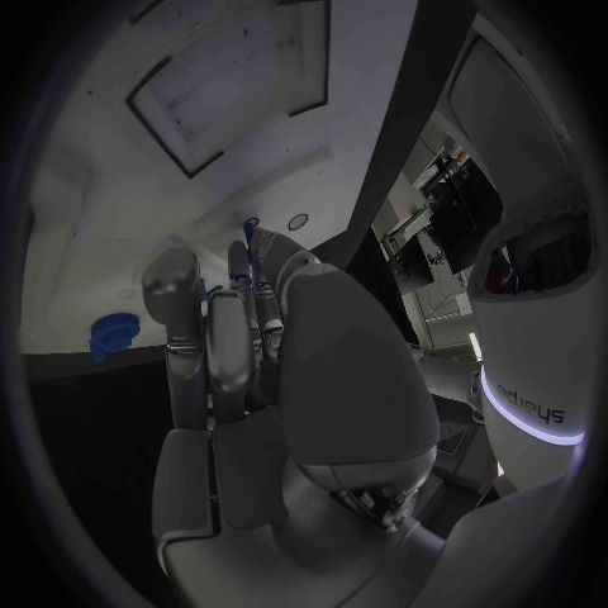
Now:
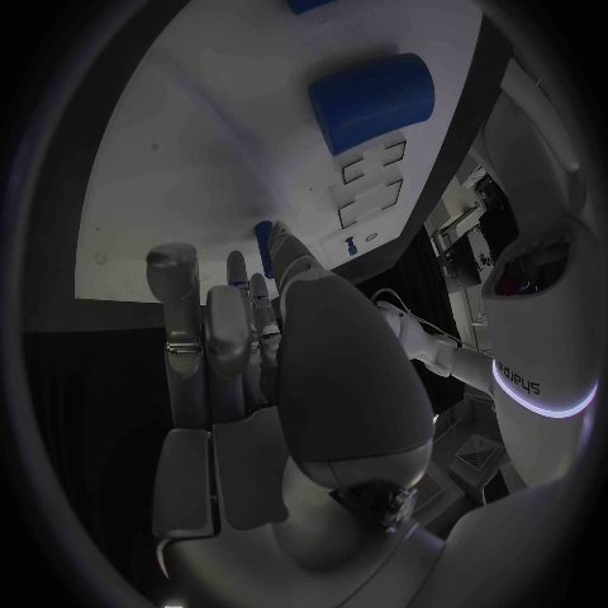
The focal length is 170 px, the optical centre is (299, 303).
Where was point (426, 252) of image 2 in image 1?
[375, 257]
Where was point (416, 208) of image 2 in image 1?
[370, 175]
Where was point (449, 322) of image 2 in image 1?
[404, 323]
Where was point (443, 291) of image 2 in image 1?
[396, 294]
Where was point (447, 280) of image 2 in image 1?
[399, 282]
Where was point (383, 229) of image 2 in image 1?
[318, 209]
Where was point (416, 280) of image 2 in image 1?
[367, 286]
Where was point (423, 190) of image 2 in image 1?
[383, 135]
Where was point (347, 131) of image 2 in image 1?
moved
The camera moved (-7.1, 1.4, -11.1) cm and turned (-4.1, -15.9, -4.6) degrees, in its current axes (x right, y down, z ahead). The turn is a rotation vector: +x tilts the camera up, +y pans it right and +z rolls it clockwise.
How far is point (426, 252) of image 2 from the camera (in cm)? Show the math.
Match in image 1: (375, 257)
Lens distortion: too large to triangulate
Depth ≈ 116.8 cm
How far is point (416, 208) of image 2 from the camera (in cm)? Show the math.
Match in image 1: (370, 175)
Lens distortion: too large to triangulate
Depth ≈ 23.5 cm
